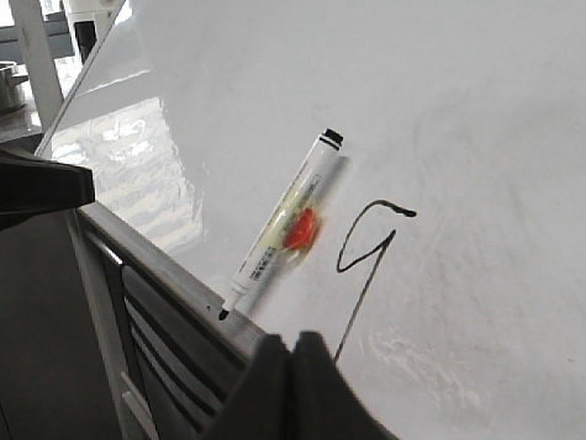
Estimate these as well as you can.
From the camera's viewpoint, the closer of the point at [249, 84] and the point at [59, 91] is the point at [249, 84].
The camera's distance to the point at [417, 216] comes out to 33.1 centimetres.
The estimated depth of the point at [443, 95] from the camera is 35.1 centimetres.
In this image, the depth of the point at [142, 334] is roughly 64.1 centimetres.
The point at [342, 171] sits 38.7 centimetres from the camera.
